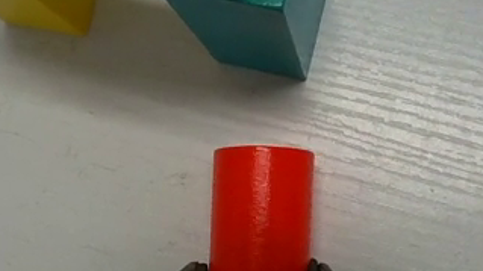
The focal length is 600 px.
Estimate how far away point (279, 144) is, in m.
0.154
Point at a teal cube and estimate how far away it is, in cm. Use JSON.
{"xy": [264, 26], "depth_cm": 11.9}
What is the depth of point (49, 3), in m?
0.142
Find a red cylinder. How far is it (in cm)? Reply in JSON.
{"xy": [261, 182], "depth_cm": 13.6}
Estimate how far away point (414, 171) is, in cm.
15.0
